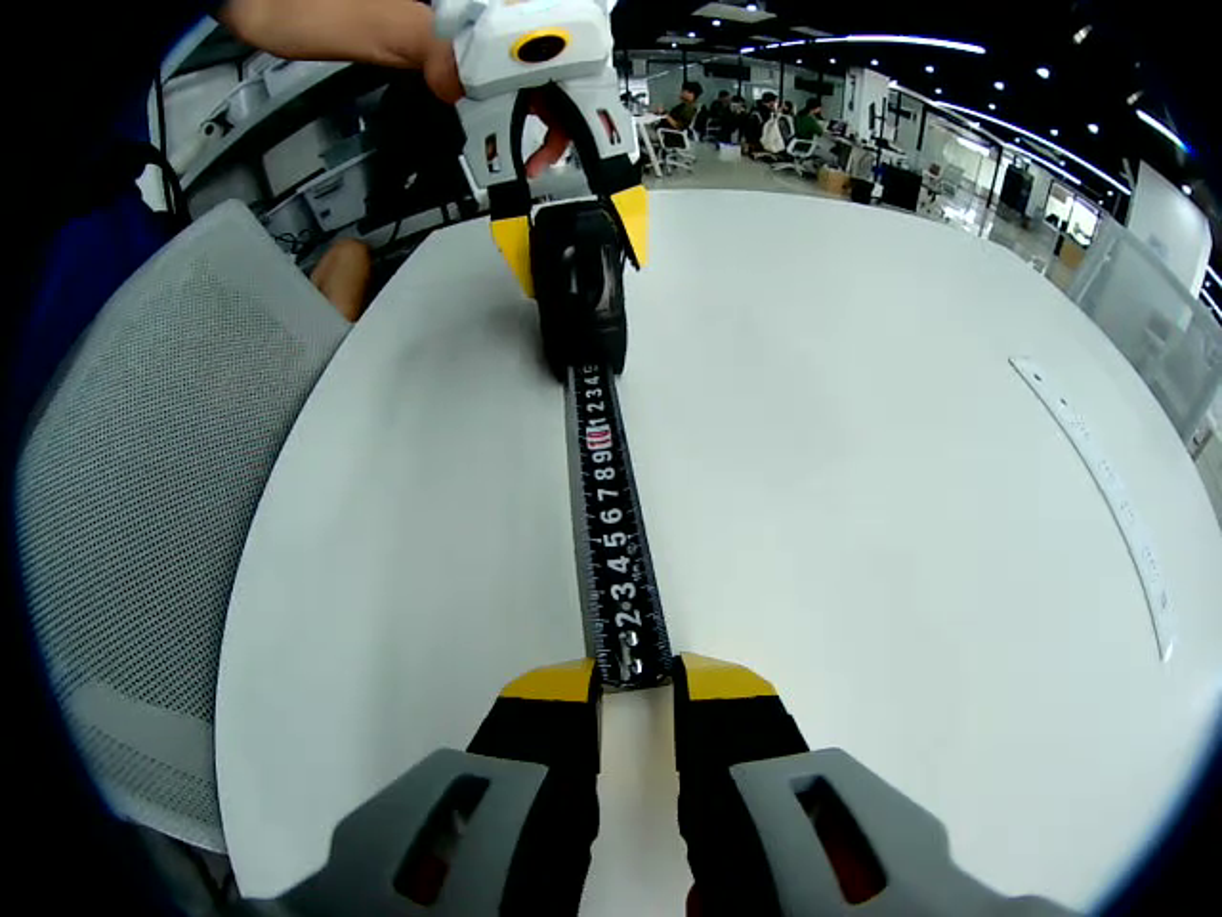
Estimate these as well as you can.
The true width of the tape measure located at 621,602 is 0.9 inches.
